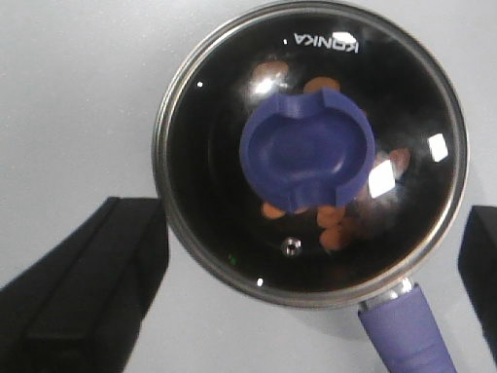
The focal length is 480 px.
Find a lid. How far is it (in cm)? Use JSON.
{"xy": [309, 138], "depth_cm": 22.0}
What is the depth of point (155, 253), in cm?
9.5
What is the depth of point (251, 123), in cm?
21.6
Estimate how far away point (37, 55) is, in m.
0.360
